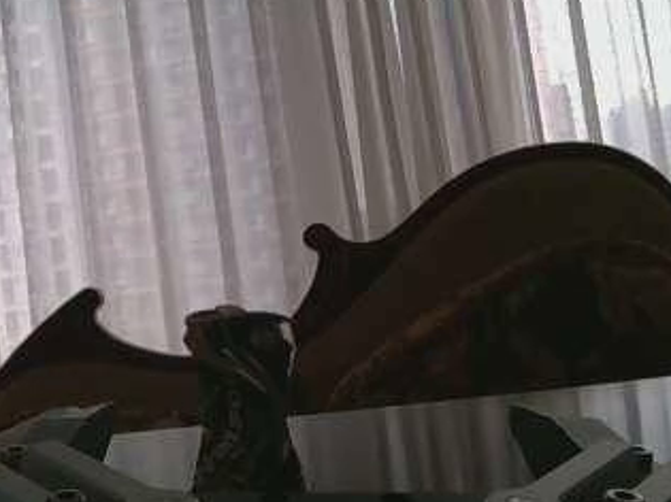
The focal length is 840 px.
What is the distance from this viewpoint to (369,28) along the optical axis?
2402mm

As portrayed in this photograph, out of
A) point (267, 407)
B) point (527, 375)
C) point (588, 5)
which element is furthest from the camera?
point (588, 5)

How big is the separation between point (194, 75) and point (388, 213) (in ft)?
2.295

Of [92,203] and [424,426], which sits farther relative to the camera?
[92,203]

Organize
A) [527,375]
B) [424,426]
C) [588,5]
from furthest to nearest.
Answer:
[588,5] → [527,375] → [424,426]

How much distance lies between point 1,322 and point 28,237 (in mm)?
273

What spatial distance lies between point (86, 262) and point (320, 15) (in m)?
1.005

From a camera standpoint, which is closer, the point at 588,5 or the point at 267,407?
the point at 267,407

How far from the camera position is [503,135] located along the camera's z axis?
239.6cm

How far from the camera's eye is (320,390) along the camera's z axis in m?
1.642

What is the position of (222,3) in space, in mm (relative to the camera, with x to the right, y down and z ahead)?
(-333, -732, 2419)

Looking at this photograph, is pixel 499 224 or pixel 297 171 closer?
pixel 499 224

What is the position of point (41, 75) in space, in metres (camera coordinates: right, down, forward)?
(-0.888, -0.532, 2.448)

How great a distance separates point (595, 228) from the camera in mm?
1728

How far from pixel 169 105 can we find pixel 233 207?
0.360 meters

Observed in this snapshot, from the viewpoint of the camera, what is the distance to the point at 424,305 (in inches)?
68.53

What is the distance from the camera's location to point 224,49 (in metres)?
2.419

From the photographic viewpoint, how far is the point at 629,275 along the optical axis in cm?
151.7

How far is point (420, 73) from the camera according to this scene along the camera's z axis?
2404mm

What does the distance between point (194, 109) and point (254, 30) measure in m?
0.289

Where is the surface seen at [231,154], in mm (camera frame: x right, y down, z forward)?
(-306, -284, 2421)

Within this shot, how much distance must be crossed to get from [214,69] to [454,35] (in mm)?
704

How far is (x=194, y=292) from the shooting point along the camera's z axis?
7.951 ft
